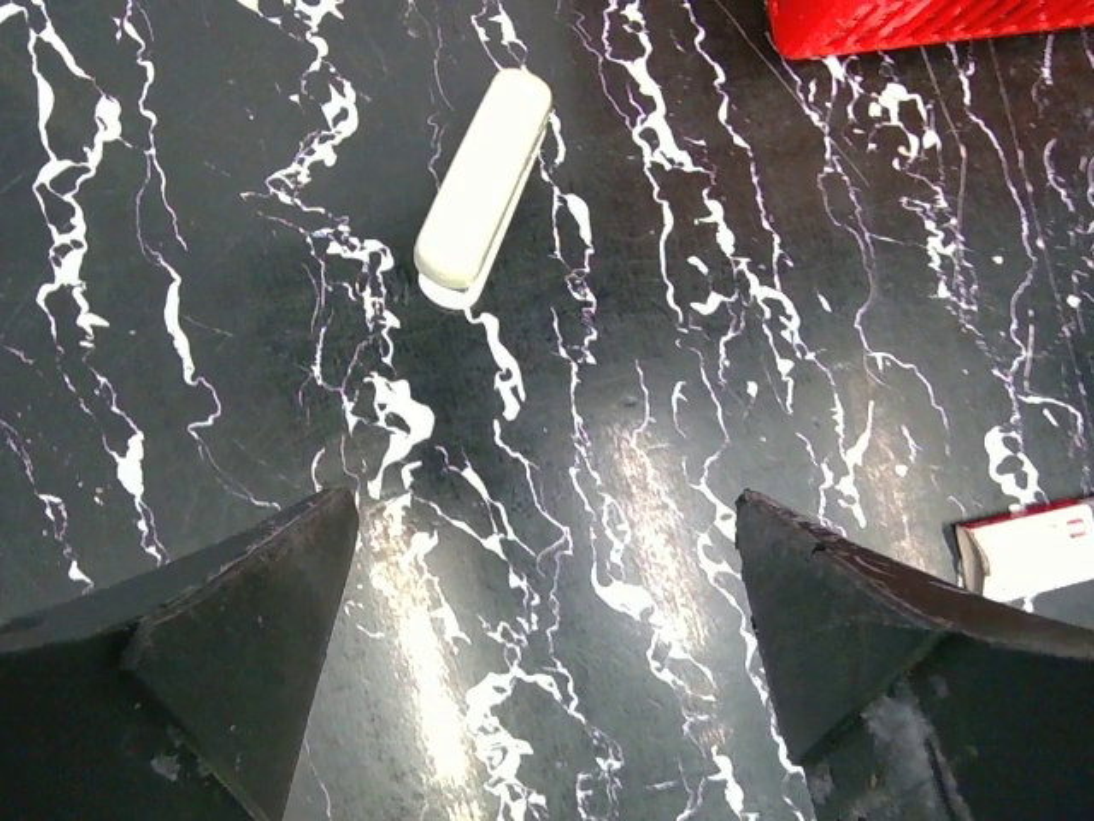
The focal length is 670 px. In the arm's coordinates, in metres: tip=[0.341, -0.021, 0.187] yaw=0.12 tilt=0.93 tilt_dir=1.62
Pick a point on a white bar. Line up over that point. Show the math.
White bar: at (486, 185)
Spot straight below the gripper: (508, 480)
Gap right in the image: about -0.013 m
Gap up in the image: about 0.123 m
Image right, in the arm's axes = (cos(yaw), sin(yaw)) = (cos(0.12), sin(0.12)) = (0.993, 0.120)
Image up, in the arm's axes = (-sin(yaw), cos(yaw)) = (-0.120, 0.993)
Move = gap right * image right + gap up * image up = -0.013 * (0.993, 0.120) + 0.123 * (-0.120, 0.993) = (-0.028, 0.121) m
Target = tip + move = (0.341, -0.021) + (-0.028, 0.121) = (0.313, 0.100) m
Distance to move = sqrt((-0.028)^2 + 0.121^2) = 0.124 m
Lined up already (within 0.02 m)? 0.124 >= 0.02, so no
